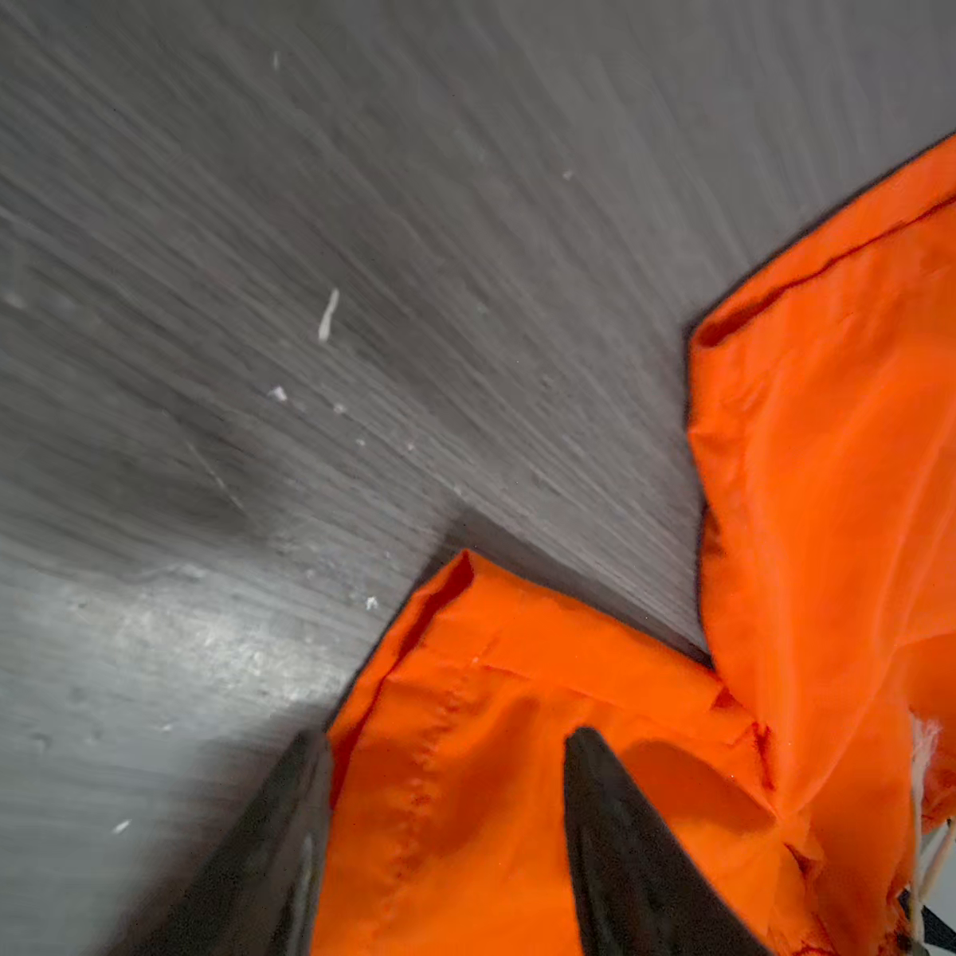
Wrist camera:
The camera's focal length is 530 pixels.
In the left-right direction, how far is the orange cloth at pixel (887,366) from the fingers? Roughly is fine.
Answer: 16 centimetres to the right
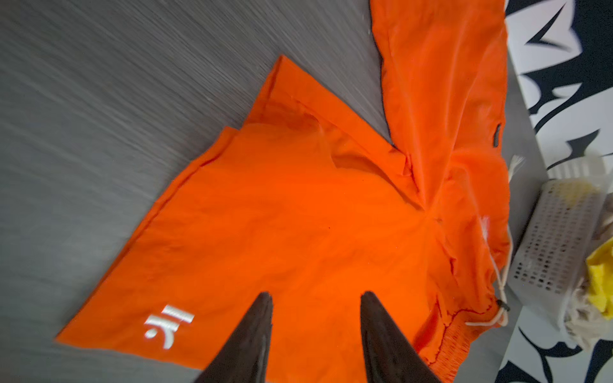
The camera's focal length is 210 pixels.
In the left-right direction, how far is the white drawstring at pixel (501,318) from the fingers? Roughly is fine.
Answer: 30 centimetres to the right
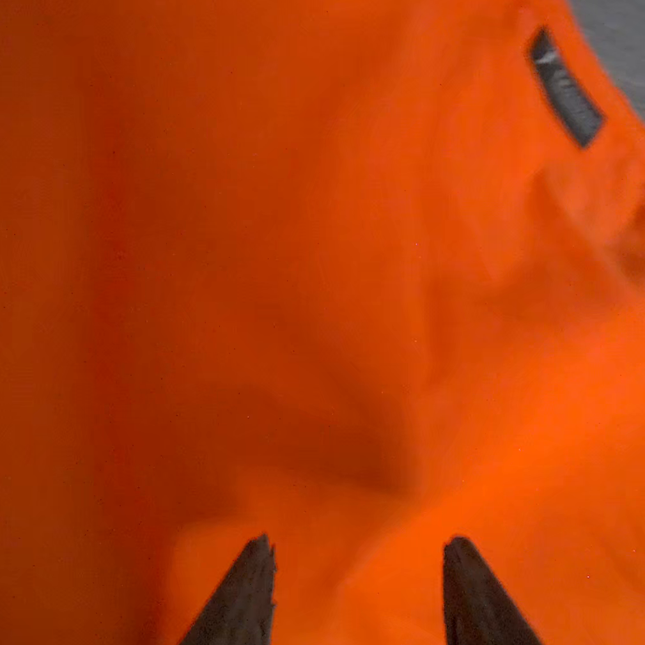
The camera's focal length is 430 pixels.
In the left-right direction, how far is the orange cloth at pixel (60,253) from the fingers? Roughly is fine.
Answer: 6 centimetres to the left
